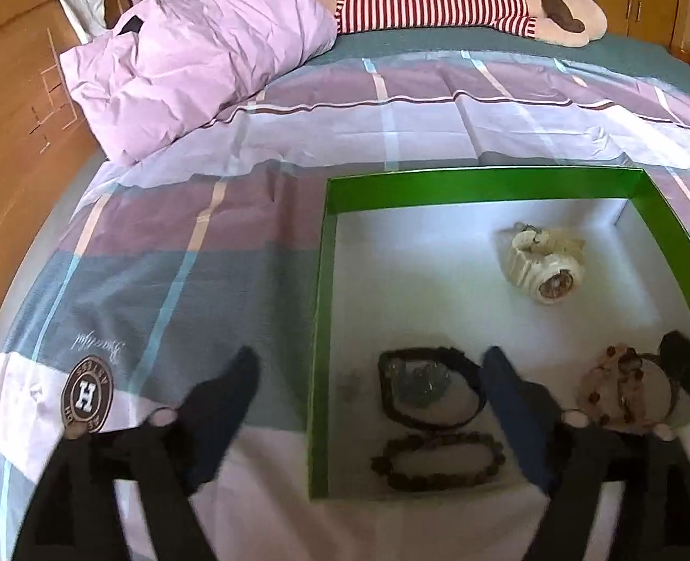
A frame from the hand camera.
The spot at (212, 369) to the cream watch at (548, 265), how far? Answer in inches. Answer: 10.2 inches
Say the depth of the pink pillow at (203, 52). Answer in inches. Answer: 16.8 inches
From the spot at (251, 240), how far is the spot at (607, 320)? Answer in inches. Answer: 12.7 inches
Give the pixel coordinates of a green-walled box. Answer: (479, 185)
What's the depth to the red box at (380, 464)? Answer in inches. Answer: No red box in view, so I can't say.
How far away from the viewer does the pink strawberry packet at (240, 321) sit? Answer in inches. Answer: No pink strawberry packet in view, so I can't say.
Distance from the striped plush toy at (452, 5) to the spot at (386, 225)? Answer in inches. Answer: 31.3 inches
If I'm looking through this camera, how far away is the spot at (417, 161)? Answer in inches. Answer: 13.8 inches
